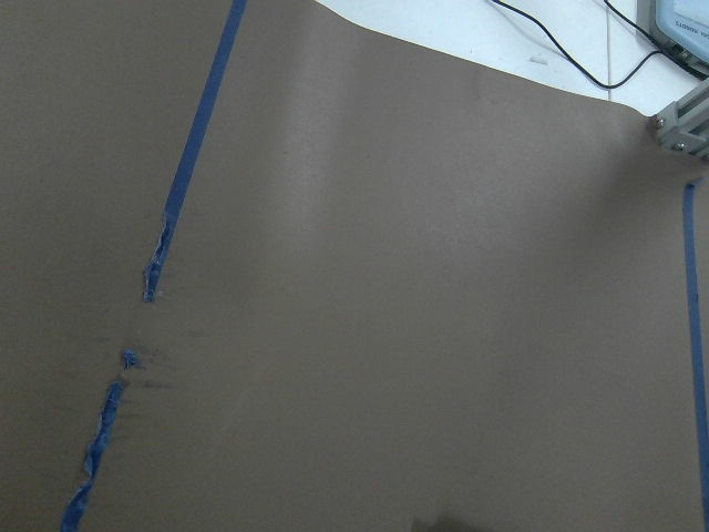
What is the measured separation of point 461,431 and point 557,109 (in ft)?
0.926

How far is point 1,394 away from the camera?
0.923 ft

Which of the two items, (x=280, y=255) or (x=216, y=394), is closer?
(x=216, y=394)

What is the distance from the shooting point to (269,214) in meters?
0.349

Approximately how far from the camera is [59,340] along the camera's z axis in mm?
296

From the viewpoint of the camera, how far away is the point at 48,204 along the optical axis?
1.045 ft

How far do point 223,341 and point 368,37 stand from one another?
26.9cm

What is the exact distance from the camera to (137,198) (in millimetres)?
333

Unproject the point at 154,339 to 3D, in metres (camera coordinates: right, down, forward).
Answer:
(-0.120, 0.042, 0.308)

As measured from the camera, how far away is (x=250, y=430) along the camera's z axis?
0.998ft

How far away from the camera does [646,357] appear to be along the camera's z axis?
0.380m

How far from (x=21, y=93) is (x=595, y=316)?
427 millimetres

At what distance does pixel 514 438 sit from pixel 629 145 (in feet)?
0.900

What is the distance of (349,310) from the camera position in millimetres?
341

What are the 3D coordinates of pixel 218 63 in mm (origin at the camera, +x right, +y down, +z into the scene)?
(-100, -150, 377)

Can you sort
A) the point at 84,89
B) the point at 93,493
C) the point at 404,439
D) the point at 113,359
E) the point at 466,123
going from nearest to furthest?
the point at 93,493 → the point at 113,359 → the point at 404,439 → the point at 84,89 → the point at 466,123

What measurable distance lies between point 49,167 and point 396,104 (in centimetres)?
24.7

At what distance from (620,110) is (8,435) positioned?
1.674 ft

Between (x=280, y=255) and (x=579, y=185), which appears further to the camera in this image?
(x=579, y=185)

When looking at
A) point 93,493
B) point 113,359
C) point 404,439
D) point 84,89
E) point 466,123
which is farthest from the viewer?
point 466,123

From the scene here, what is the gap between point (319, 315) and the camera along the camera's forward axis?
336 millimetres

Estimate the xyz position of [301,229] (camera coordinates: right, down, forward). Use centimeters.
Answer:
(-3.6, -2.7, 35.1)

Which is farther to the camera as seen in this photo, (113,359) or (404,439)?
(404,439)
